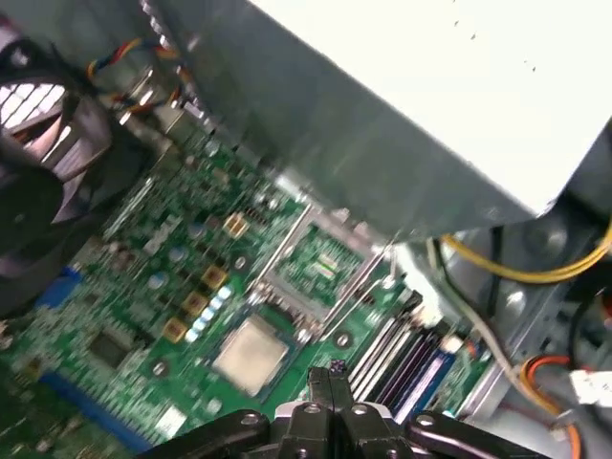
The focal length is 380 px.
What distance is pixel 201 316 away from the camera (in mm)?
214

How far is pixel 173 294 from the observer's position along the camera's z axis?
0.22 m

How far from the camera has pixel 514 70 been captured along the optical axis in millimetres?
90

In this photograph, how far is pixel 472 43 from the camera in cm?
9.0

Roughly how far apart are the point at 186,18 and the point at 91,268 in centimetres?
15.6

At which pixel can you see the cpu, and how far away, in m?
(251, 355), 0.214 m

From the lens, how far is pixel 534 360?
0.20m

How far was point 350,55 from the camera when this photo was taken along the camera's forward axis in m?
0.09

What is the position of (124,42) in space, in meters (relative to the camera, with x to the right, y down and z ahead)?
(-0.075, -0.079, 0.154)

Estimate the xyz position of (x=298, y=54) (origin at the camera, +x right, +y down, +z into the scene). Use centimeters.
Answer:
(-0.2, -4.6, 9.6)

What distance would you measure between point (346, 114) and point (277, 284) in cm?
13.5

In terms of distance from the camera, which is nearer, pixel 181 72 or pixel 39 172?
pixel 39 172

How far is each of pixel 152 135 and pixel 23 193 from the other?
0.284 ft

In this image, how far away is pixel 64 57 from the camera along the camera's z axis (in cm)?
14.0

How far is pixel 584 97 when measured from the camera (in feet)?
0.30

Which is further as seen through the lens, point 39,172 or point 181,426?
point 181,426

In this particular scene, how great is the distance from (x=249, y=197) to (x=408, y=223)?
10.6 cm

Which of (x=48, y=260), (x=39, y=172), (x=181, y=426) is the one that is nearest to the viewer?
(x=39, y=172)
